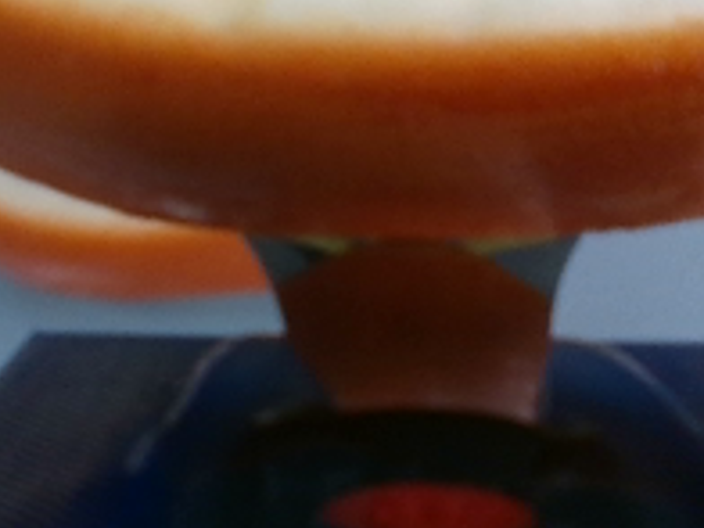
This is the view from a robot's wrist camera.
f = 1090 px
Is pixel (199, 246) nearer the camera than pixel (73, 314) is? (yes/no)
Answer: Yes
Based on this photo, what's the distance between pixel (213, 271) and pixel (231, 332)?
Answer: 2.5 centimeters
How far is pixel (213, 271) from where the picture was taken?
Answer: 14.7 centimeters
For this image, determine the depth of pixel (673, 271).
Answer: 17.5 centimeters
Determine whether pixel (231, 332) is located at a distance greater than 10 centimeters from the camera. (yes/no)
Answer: Yes
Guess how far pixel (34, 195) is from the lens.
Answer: 13.8 centimeters
